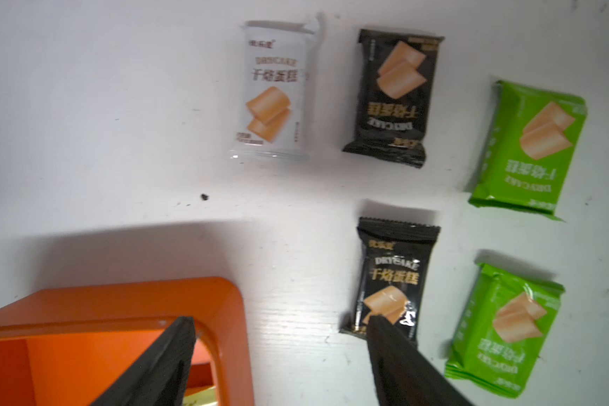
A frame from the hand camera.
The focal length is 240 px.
The actual length of the green packet at pixel (x=512, y=307) is close to 75 mm.
The estimated depth of the black packet at pixel (x=391, y=121) from the camera is 151 mm.
The straight-line distance between the green packet at pixel (x=512, y=307) and the black packet at pixel (x=391, y=121) is 138 mm.
